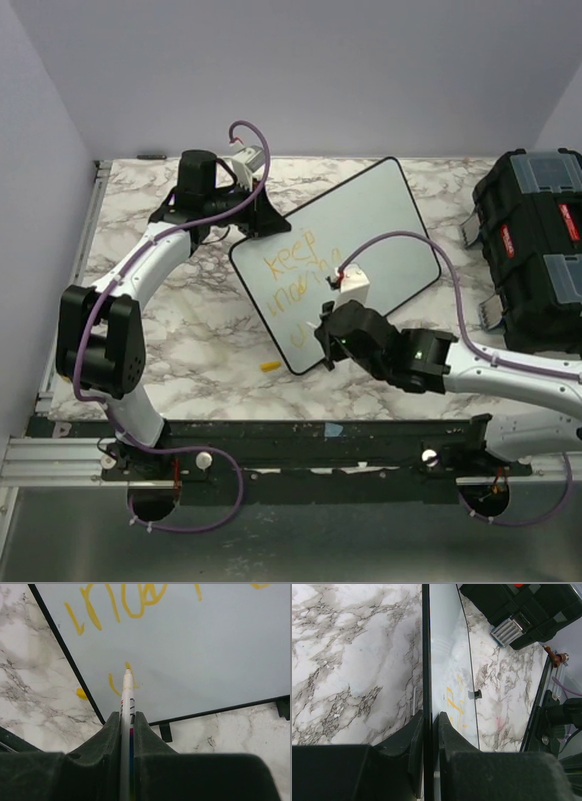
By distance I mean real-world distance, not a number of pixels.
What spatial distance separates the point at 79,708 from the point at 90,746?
0.786 ft

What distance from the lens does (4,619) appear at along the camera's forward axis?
0.349 meters

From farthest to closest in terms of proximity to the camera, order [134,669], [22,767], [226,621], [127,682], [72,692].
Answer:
[72,692] → [134,669] → [226,621] → [127,682] → [22,767]

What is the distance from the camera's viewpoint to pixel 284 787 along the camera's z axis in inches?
10.15

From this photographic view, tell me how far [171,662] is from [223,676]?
2.39 inches

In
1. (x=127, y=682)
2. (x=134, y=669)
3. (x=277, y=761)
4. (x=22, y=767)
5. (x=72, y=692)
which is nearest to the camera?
(x=22, y=767)

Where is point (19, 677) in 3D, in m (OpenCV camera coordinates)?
(-0.207, -0.024, 0.334)

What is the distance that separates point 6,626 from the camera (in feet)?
1.139

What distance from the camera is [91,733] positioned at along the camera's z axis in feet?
0.999

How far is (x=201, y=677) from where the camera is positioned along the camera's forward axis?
23.0 centimetres

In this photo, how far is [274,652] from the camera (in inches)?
8.44

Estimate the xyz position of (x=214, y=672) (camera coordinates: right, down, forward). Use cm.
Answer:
(7.5, -2.2, 22.7)

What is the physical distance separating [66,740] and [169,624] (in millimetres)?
228

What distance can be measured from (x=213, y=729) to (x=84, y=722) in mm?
185

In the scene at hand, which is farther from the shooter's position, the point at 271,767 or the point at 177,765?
the point at 271,767

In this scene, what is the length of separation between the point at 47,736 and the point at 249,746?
0.948ft

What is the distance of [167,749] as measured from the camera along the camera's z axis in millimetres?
83

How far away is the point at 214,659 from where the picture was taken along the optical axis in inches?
8.57

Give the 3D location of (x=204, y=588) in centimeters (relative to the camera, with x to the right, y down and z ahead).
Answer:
(5.1, -8.9, 17.8)

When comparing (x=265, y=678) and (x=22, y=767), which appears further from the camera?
(x=265, y=678)

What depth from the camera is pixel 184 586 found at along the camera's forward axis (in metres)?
0.176

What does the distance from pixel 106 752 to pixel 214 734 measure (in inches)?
8.92

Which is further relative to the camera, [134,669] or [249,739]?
[249,739]
